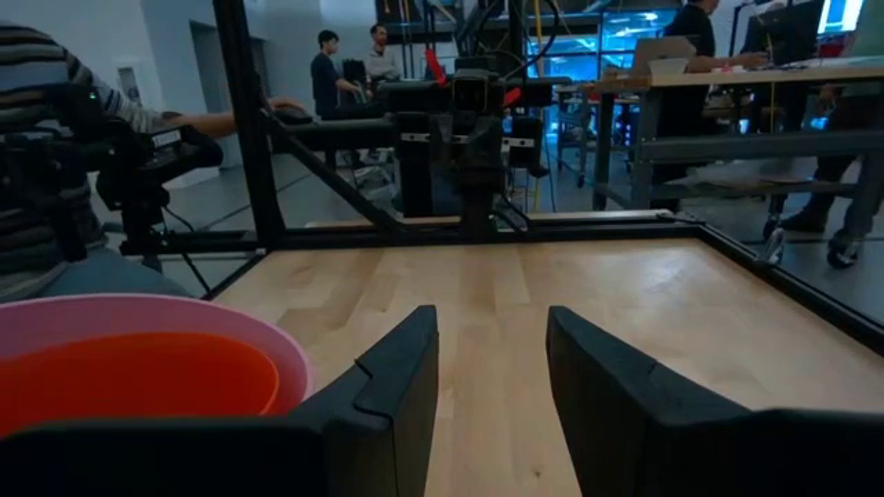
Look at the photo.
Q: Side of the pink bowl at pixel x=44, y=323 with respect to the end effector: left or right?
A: For alignment with the pink bowl at pixel x=44, y=323, the direction of travel is left.
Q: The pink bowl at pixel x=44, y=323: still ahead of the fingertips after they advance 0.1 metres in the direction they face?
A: nope
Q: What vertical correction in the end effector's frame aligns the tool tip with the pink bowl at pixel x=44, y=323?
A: The gripper's vertical error to the pink bowl at pixel x=44, y=323, expressed in its own frame, is 0.048 metres down.
